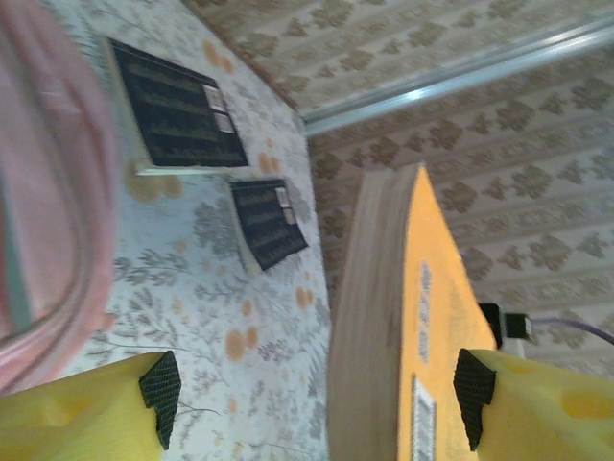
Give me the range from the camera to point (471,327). Somewhere near 23.7 centimetres.
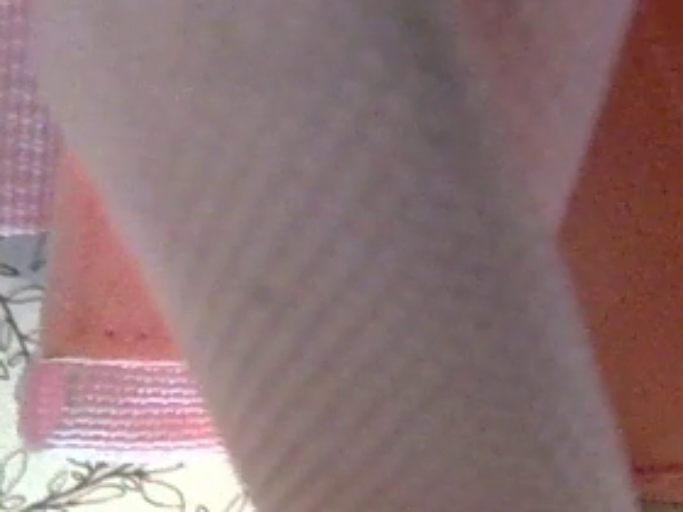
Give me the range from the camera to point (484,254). Somewhere near 5.5 centimetres.
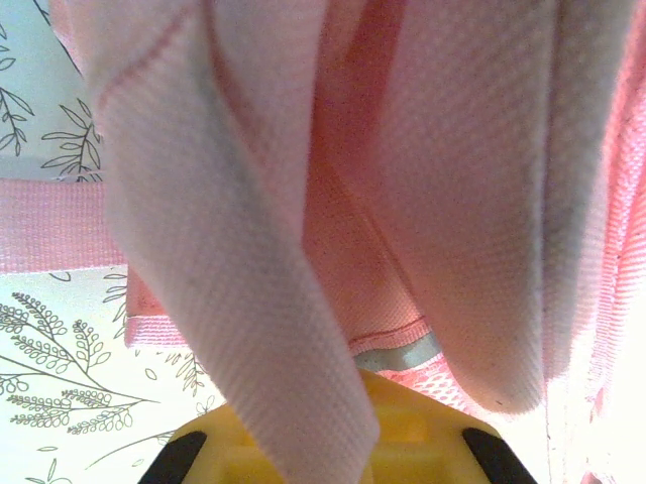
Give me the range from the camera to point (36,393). Somewhere near 12.3 centimetres.
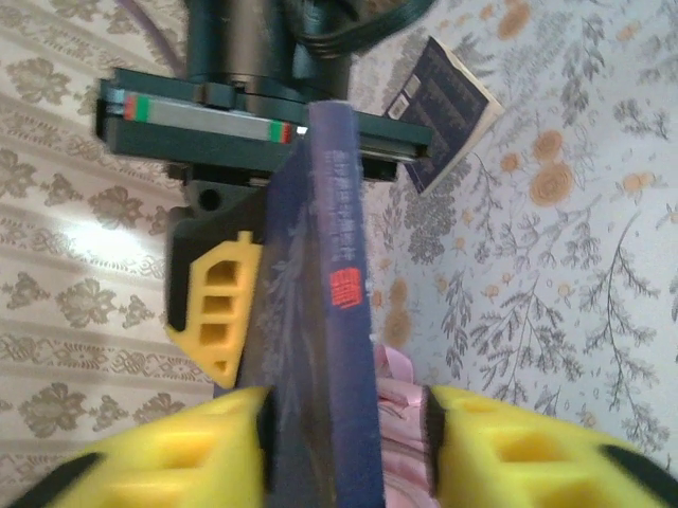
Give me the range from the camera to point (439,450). Somewhere near 8.5 centimetres.
